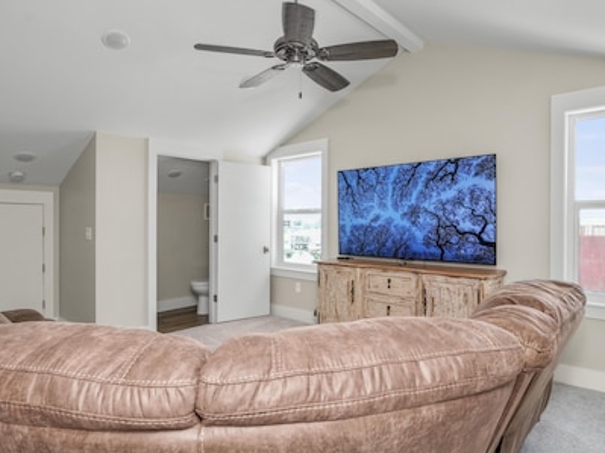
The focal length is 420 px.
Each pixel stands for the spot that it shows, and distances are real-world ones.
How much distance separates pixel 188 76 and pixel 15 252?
2898 millimetres

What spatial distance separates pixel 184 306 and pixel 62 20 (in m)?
4.17

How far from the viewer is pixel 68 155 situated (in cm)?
460

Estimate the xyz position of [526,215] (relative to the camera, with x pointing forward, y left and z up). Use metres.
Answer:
(3.59, -1.90, 0.09)

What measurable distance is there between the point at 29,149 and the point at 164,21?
2231 millimetres

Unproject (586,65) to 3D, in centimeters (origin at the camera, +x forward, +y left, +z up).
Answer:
(327, -219, 124)

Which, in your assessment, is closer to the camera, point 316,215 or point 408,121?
point 408,121

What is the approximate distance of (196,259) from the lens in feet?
20.9

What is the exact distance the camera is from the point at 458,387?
3.13 ft

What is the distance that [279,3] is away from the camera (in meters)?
3.23

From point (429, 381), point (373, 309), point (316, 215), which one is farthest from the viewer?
point (316, 215)

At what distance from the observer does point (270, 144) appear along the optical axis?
5.51 m

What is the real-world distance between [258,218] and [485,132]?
9.49 feet

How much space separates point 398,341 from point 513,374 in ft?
1.08

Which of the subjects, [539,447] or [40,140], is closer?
[539,447]

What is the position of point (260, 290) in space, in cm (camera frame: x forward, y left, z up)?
(552, 55, -83)

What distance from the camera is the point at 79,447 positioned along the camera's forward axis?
0.87 m

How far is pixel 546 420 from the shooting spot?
2.73 m

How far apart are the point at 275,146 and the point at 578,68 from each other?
3.40 meters

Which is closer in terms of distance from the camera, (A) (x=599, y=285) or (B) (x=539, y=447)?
(B) (x=539, y=447)

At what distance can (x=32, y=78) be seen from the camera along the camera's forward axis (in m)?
3.44

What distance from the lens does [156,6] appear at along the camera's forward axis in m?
3.03

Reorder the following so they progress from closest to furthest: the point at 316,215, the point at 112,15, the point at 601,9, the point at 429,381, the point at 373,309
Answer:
the point at 429,381 < the point at 601,9 < the point at 112,15 < the point at 373,309 < the point at 316,215
